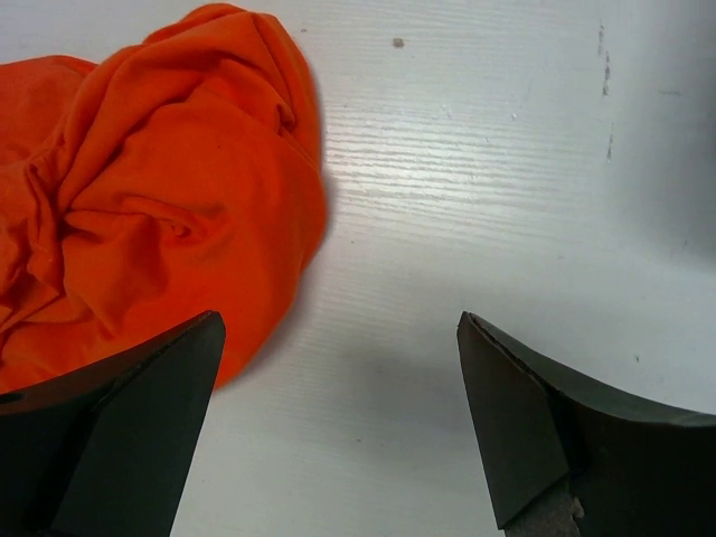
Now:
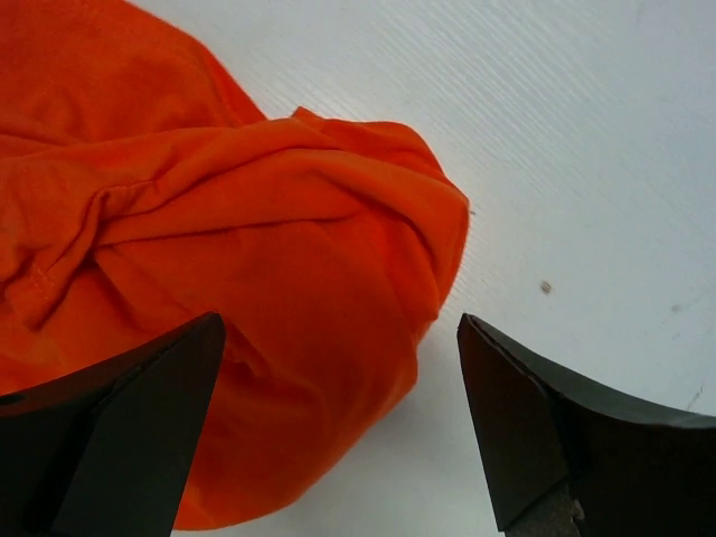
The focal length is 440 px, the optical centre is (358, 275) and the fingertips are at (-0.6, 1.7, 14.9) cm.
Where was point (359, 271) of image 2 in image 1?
[215, 113]
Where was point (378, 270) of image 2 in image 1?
[229, 105]
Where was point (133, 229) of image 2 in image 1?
[70, 186]
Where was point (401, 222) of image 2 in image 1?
[223, 59]
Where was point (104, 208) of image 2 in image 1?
[39, 178]
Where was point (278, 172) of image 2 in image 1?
[116, 83]
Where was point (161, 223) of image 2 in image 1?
[81, 170]
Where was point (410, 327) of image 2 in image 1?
[266, 125]
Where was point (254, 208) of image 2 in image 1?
[124, 119]
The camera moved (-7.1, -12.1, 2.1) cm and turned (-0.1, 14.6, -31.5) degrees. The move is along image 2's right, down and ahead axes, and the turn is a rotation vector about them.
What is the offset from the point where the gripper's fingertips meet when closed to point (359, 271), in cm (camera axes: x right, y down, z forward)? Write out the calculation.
Same point in image 1: (215, 113)
Lens distortion: small
Corrected for the turn = (215, 113) rotated by (0.1, -14.6, 31.5) degrees = (206, 10)
Disparity in y = 10 - 271 = -261 px
Pixels from centre = 10 - 275 = -265 px
Depth = (focal length * move down - pixels from centre * move ahead) / disparity = (440 * (-12.1) - (-265) * 2.1) / (-261) = (-5324 - (-556.5)) / (-261) = -4767.5 / (-261) = 18.3 cm
Right of the camera = (x - centre x) * depth / focal length = (359 - 358) * 18.3 / 440 = 0.0 cm
Down from the camera = (y - centre y) * depth / focal length = (271 - 275) * 18.3 / 440 = -0.2 cm
Offset = (right, down, depth) - fingertips = (0.0, -0.2, 18.3) - (-0.6, 1.7, 14.9) = (0.6, -1.9, 3.4) cm
Between the fingers? no
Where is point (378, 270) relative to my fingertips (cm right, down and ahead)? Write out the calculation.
Same point in image 1: (229, 105)
Lens distortion: small
Corrected for the turn = (229, 105) rotated by (0.1, -14.6, 31.5) degrees = (224, 13)
Disparity in y = 13 - 270 = -257 px
Pixels from centre = 13 - 275 = -262 px
Depth = (focal length * move down - pixels from centre * move ahead) / disparity = (440 * (-12.1) - (-262) * 2.1) / (-257) = (-5324 - (-550.2)) / (-257) = -4773.8 / (-257) = 18.6 cm
Right of the camera = (x - centre x) * depth / focal length = (378 - 358) * 18.6 / 440 = 0.8 cm
Down from the camera = (y - centre y) * depth / focal length = (270 - 275) * 18.6 / 440 = -0.2 cm
Offset = (right, down, depth) - fingertips = (0.8, -0.2, 18.6) - (-0.6, 1.7, 14.9) = (1.4, -1.9, 3.7) cm
Between the fingers? no
